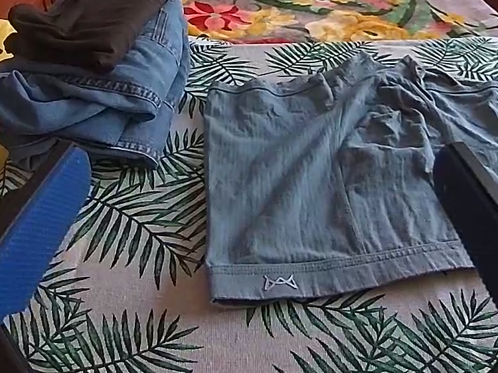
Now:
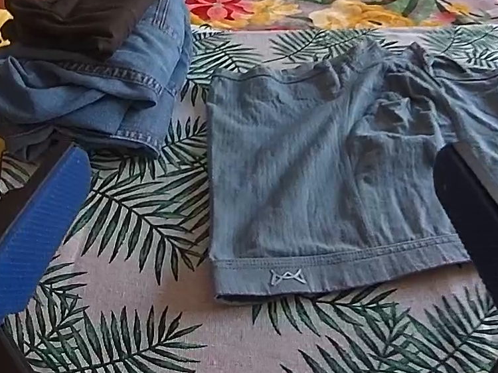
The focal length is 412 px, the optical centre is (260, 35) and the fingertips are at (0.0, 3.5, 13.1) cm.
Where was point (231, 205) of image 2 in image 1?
[227, 214]
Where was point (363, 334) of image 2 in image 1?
[352, 337]
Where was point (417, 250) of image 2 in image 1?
[405, 258]
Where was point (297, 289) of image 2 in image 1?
[289, 294]
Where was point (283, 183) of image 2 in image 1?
[277, 193]
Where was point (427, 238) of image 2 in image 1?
[414, 246]
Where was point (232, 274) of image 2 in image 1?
[227, 280]
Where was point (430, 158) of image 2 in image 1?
[420, 169]
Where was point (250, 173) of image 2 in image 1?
[245, 183]
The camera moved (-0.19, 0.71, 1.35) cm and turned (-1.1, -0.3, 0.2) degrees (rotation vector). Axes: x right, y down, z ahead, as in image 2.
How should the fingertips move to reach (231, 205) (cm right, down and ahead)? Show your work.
In image 1: (227, 214)
Lens distortion: too large to triangulate
Estimated depth: about 28.1 cm
Right of the camera: about -2.1 cm
Down from the camera: about 12.3 cm
Offset = (right, down, depth) - fingertips = (-2.1, 12.3, 28.1) - (0.0, 3.5, 13.1) = (-2.1, 8.8, 15.0) cm
Is that point where the fingertips would close? no
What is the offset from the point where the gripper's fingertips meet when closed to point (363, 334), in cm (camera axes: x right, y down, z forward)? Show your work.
In image 1: (352, 337)
Lens distortion: too large to triangulate
Estimated depth: about 19.3 cm
Right of the camera: about 6.2 cm
Down from the camera: about 18.0 cm
Offset = (right, down, depth) - fingertips = (6.2, 18.0, 19.3) - (0.0, 3.5, 13.1) = (6.2, 14.5, 6.2) cm
Is that point where the fingertips would close? no
